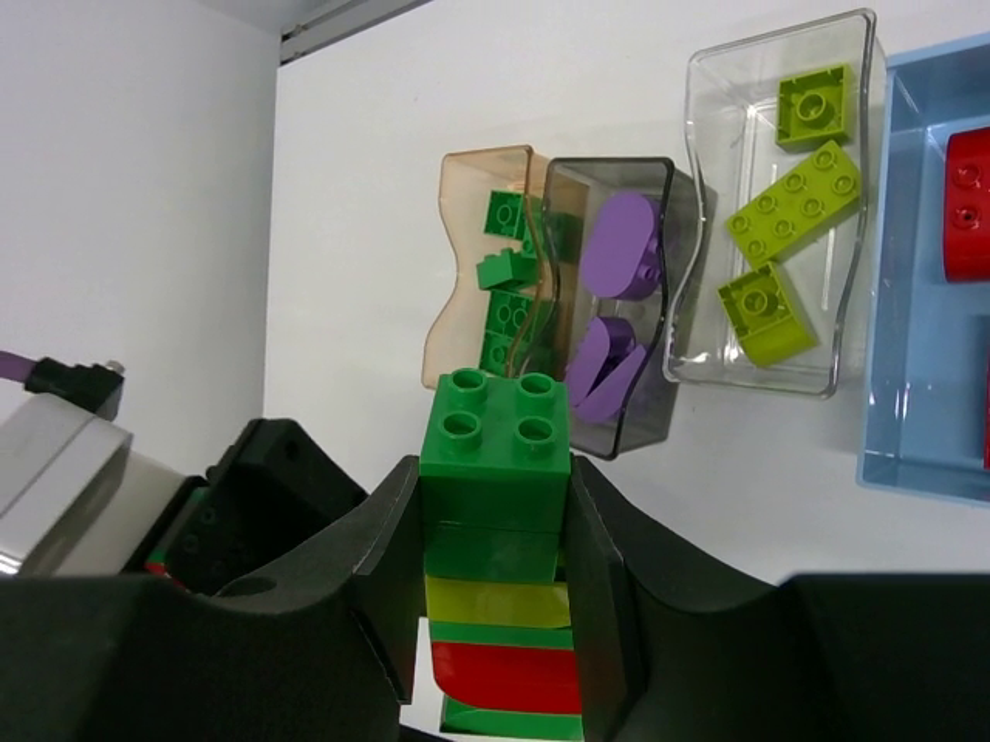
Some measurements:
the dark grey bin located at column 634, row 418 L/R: Right.
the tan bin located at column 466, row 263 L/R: Left.
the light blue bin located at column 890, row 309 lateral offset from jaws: Right by 16 centimetres.
